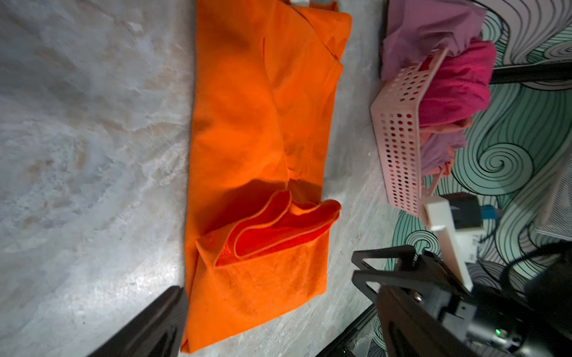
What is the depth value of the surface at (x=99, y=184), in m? ~0.147 m
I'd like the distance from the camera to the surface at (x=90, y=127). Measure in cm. ~13.8 cm
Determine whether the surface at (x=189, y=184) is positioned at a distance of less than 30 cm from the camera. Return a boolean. true
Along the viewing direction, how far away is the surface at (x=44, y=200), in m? ~0.131 m
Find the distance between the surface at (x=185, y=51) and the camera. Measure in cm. ~16.5 cm
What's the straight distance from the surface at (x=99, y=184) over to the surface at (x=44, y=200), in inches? ~1.1 in
